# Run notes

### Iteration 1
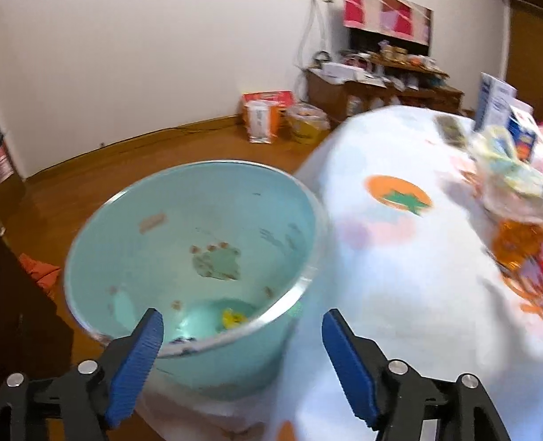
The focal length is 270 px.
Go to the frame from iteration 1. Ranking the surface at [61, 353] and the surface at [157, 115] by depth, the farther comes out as the surface at [157, 115].

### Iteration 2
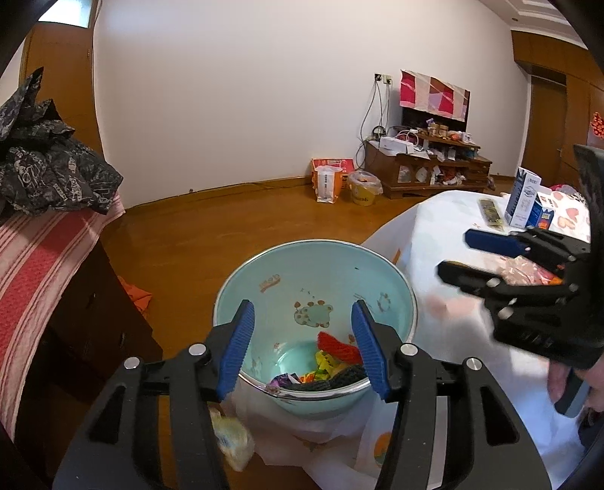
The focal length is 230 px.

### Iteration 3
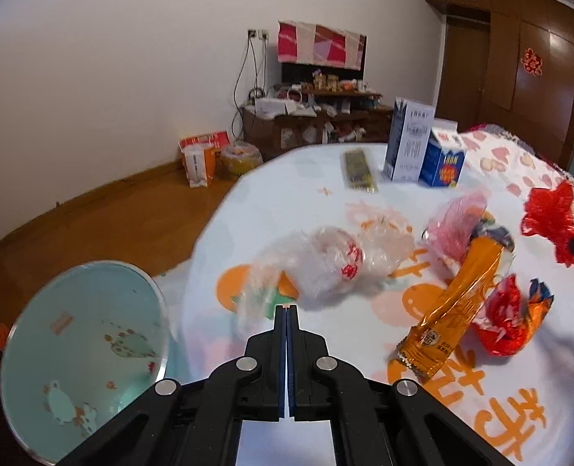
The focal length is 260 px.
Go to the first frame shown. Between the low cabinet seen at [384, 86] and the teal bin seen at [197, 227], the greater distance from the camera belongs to the low cabinet.
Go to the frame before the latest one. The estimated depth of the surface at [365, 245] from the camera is 0.613 m.
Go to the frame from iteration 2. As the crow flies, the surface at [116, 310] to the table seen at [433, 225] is 0.795 m.
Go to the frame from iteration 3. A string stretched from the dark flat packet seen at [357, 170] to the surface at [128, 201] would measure 1.644 m.
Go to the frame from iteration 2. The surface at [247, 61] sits 1.340 m from the camera.
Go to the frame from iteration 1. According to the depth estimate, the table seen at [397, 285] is 0.156 m from the camera.
